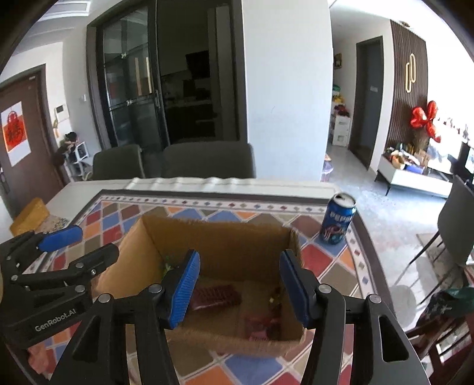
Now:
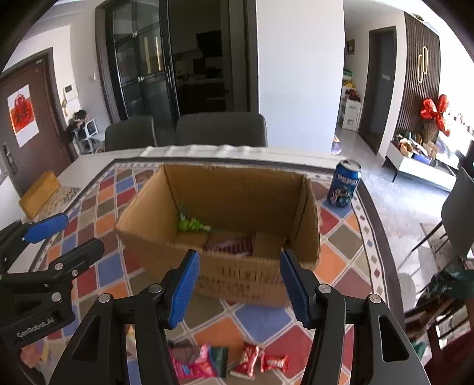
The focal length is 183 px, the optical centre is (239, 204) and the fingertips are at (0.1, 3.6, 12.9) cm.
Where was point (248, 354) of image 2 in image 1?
out of view
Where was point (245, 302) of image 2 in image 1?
[235, 352]
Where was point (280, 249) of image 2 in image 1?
[269, 300]
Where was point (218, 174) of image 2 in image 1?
[199, 227]
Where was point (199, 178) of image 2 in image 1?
[180, 231]
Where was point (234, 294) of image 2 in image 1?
[223, 344]
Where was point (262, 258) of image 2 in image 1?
[251, 309]
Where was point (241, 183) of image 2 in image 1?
[224, 236]
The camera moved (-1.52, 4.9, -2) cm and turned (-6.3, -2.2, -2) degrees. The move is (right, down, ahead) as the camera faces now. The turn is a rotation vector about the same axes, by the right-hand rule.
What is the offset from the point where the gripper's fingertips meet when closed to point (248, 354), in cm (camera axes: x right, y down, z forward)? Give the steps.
Match in image 1: out of view, so can't triangulate
Depth by eye ~ 18.1 cm
Right of the camera ~ 1.1 cm
Down from the camera ~ 20.0 cm
Offset = (right, down, depth) - fingertips = (1.1, 20.0, 18.1) - (0.1, 3.6, 12.9) = (1.0, 16.4, 5.2) cm
Would closing now pinch that exact spot? no
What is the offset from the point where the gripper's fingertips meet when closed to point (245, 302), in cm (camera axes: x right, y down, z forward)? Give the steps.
Match in image 1: (235, 352)
Lens distortion: too large to triangulate
Depth by eye ~ 23.9 cm
Right of the camera ~ 0.9 cm
Down from the camera ~ 14.3 cm
Offset = (right, down, depth) - fingertips = (0.9, 14.3, 23.9) - (0.1, 3.6, 12.9) = (0.8, 10.7, 11.0) cm
Would closing now pinch that exact spot? no
